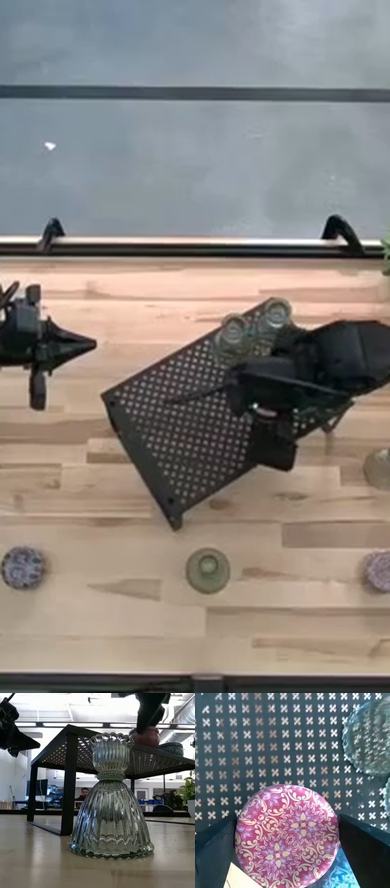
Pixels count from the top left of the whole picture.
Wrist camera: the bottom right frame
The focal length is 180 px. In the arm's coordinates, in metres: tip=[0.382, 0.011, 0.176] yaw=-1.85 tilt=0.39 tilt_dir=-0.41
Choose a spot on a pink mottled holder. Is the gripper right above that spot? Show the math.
Pink mottled holder: pixel (286, 835)
Going straight down, the gripper lands at: (290, 821)
Gap right in the picture ~ -0.005 m
Gap up in the picture ~ -0.005 m
Picture right, in the arm's axes = (cos(yaw), sin(yaw)) = (cos(-1.85), sin(-1.85)) = (-0.276, -0.961)
Picture up, in the arm's axes = (-sin(yaw), cos(yaw)) = (0.961, -0.276)
Move = gap right * picture right + gap up * picture up = -0.005 * (-0.276, -0.961) + (-0.005) * (0.961, -0.276) = (-0.003, 0.006) m
Target = tip + move = (0.382, 0.011) + (-0.003, 0.006) = (0.379, 0.017) m
Length of the move = sqrt((-0.003)**2 + 0.006**2) = 0.007 m
Lined up (within 0.02 m)? 0.007 < 0.02, so yes
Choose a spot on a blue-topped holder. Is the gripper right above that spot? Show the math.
Blue-topped holder: pixel (343, 869)
Going straight down, the gripper lands at: (290, 821)
Gap right in the picture ~ 0.039 m
Gap up in the picture ~ -0.034 m
Picture right, in the arm's axes = (cos(yaw), sin(yaw)) = (cos(-1.85), sin(-1.85)) = (-0.276, -0.961)
Picture up, in the arm's axes = (-sin(yaw), cos(yaw)) = (0.961, -0.276)
Move = gap right * picture right + gap up * picture up = 0.039 * (-0.276, -0.961) + (-0.034) * (0.961, -0.276) = (-0.043, -0.028) m
Target = tip + move = (0.382, 0.011) + (-0.043, -0.028) = (0.339, -0.017) m
Length of the move = sqrt((-0.043)**2 + (-0.028)**2) = 0.051 m
Lined up (within 0.02 m)? 0.051 >= 0.02, so no
